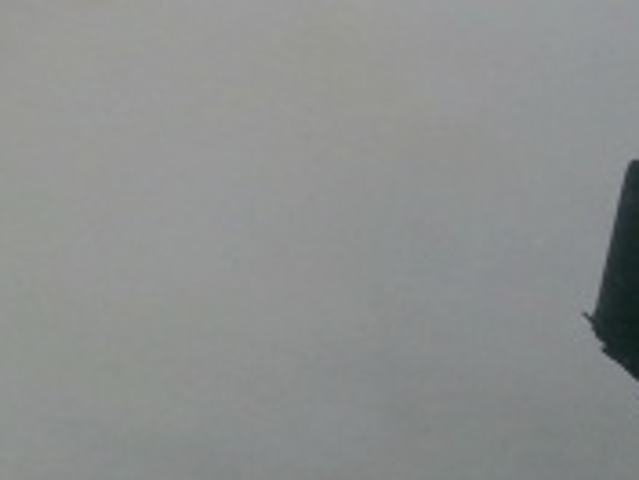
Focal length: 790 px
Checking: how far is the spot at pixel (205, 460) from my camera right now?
Roughly 15.4 centimetres

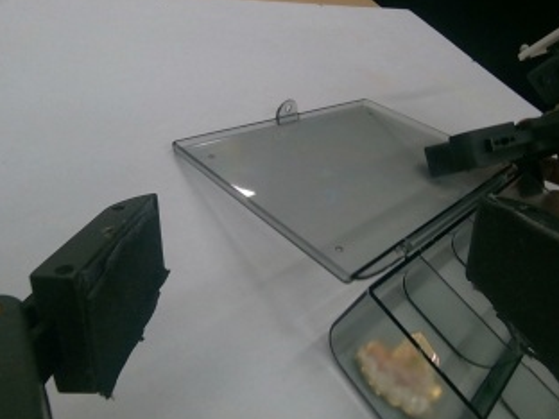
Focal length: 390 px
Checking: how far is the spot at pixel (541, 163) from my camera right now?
Roughly 26.1 centimetres

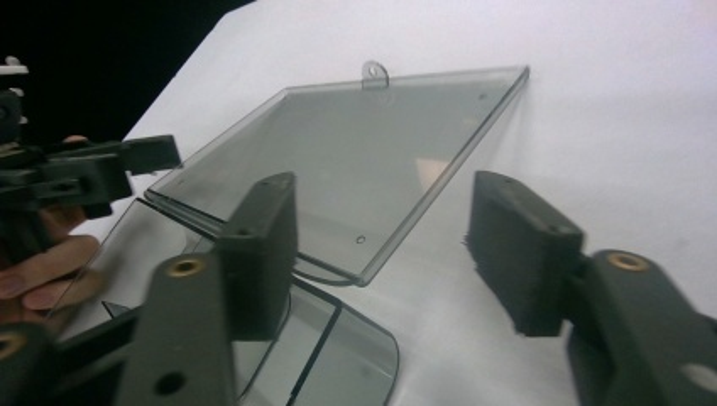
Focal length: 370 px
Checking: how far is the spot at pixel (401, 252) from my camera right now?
Roughly 14.6 centimetres

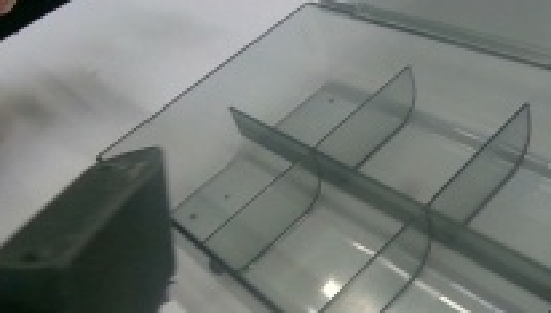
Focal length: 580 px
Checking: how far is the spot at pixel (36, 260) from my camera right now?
Roughly 7.4 centimetres

